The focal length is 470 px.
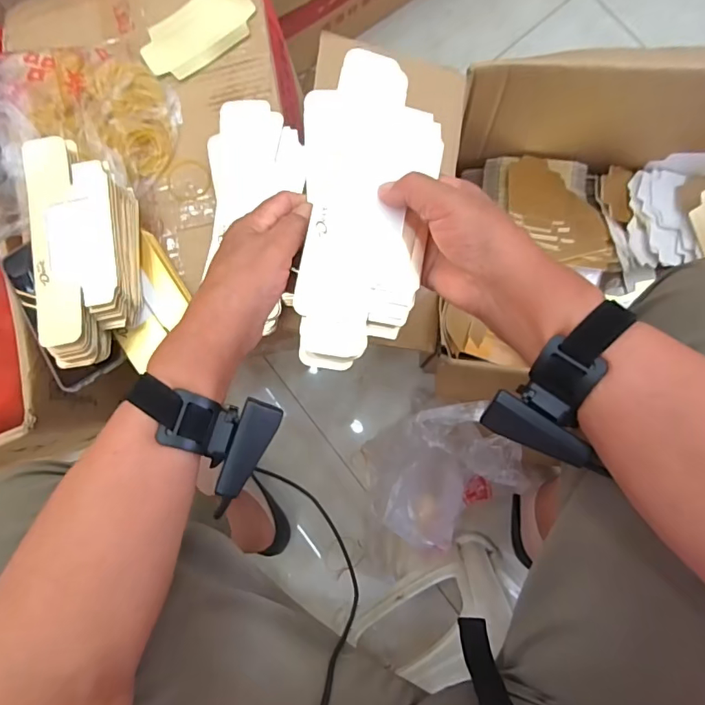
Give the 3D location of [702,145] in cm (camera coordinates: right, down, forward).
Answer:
(46.1, -27.2, 63.8)

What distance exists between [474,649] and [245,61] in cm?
61.4

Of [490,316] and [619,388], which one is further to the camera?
[490,316]

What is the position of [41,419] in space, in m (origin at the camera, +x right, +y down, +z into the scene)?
(-0.361, 0.078, 0.540)

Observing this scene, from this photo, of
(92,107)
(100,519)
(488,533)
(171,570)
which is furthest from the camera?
(488,533)

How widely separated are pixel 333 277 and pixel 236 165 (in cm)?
20.5

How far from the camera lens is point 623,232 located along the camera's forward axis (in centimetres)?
68.4

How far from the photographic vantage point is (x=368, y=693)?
15.33 inches

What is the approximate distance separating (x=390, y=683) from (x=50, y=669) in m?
0.298

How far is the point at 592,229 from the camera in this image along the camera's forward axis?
0.648m

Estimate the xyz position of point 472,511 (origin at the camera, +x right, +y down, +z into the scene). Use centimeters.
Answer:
(19.2, 25.6, 75.5)

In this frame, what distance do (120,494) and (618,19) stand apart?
100.5 cm

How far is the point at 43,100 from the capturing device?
0.486 metres

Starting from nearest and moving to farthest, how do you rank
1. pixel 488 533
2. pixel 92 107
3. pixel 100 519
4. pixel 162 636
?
1. pixel 100 519
2. pixel 162 636
3. pixel 92 107
4. pixel 488 533

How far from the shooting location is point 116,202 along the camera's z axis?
0.456 m

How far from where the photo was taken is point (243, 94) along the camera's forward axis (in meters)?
0.505

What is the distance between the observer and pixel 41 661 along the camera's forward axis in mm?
224

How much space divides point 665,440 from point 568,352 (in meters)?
0.068

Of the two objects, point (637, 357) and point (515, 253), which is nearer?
point (637, 357)

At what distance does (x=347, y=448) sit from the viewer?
2.531 ft

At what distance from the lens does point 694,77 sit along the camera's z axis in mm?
532

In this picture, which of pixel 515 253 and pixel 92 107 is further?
pixel 92 107

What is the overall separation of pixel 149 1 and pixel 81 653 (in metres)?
0.622
